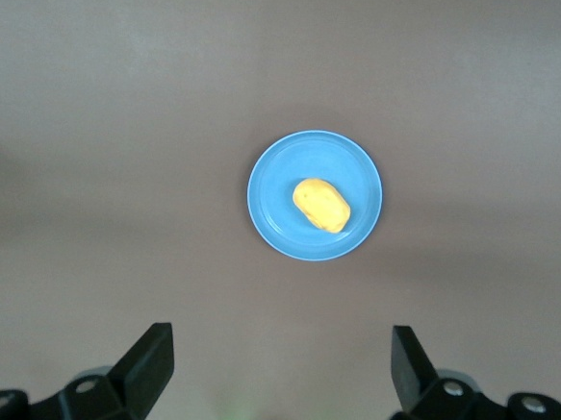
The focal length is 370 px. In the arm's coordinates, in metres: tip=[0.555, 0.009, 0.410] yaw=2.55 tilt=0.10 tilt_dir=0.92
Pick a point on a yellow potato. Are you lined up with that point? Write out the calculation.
Yellow potato: at (318, 197)
Where the gripper would land: (301, 184)
Error right in the image ≈ 0.024 m
Error up in the image ≈ -0.015 m
Image right, in the arm's axes = (cos(yaw), sin(yaw)) = (cos(2.55), sin(2.55)) = (-0.830, 0.558)
Image up, in the arm's axes = (-sin(yaw), cos(yaw)) = (-0.558, -0.830)
Move = error right × image right + error up × image up = 0.024 × (-0.830, 0.558) + (-0.015) × (-0.558, -0.830) = (-0.012, 0.026) m
Goal = tip + move = (0.555, 0.009) + (-0.012, 0.026) = (0.543, 0.035) m
Length of the move = √((-0.012)² + 0.026²) = 0.029 m
Lined up (within 0.02 m)? 0.029 ≥ 0.02, so no
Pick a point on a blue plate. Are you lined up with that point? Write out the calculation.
Blue plate: at (321, 154)
Where the gripper would land: (301, 184)
Error right in the image ≈ 0.030 m
Error up in the image ≈ 0.041 m
Image right, in the arm's axes = (cos(yaw), sin(yaw)) = (cos(2.55), sin(2.55)) = (-0.830, 0.558)
Image up, in the arm's axes = (-sin(yaw), cos(yaw)) = (-0.558, -0.830)
Move = error right × image right + error up × image up = 0.030 × (-0.830, 0.558) + 0.041 × (-0.558, -0.830) = (-0.048, -0.017) m
Goal = tip + move = (0.555, 0.009) + (-0.048, -0.017) = (0.507, -0.008) m
Length of the move = √((-0.048)² + (-0.017)²) = 0.051 m
Lined up (within 0.02 m)? 0.051 ≥ 0.02, so no
